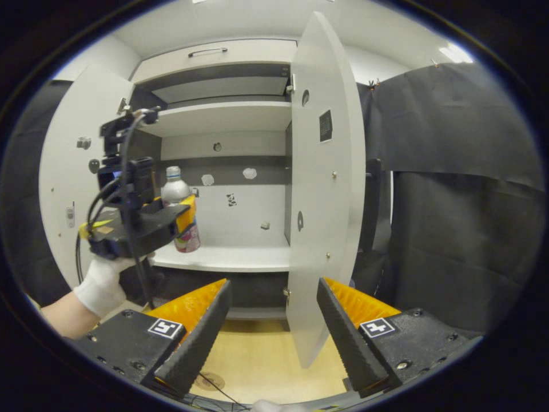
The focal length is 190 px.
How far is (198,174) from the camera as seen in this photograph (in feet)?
2.032

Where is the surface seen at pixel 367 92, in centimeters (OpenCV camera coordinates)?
(61.7, -85.6, 86.7)

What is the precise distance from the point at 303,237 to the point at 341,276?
156mm

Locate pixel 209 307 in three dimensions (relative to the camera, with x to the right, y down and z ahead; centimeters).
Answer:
(-4.2, 7.4, 9.6)

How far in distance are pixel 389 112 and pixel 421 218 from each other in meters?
0.707

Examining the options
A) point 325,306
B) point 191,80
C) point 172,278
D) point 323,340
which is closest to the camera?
point 325,306

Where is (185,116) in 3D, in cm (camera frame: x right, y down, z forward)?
(-24.9, -28.9, 41.5)

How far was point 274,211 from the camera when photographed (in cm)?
66.2

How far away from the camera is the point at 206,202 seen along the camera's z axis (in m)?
0.637

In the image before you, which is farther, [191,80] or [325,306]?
[191,80]

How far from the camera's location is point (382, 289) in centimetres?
87.7

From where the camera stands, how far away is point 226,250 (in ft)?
1.734

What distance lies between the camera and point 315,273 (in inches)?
9.37

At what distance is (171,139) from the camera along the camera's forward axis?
58.2 centimetres

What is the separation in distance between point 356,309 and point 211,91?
31.01 inches

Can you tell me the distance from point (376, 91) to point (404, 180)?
72.4cm

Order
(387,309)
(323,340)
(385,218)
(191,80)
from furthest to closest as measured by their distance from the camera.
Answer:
(385,218), (191,80), (323,340), (387,309)

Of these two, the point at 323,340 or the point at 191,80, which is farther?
the point at 191,80

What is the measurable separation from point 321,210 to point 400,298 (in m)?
0.958

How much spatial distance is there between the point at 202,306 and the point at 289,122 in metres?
0.577

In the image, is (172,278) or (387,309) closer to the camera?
(387,309)

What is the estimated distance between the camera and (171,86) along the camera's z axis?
16.73 inches

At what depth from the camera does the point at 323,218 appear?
0.218m
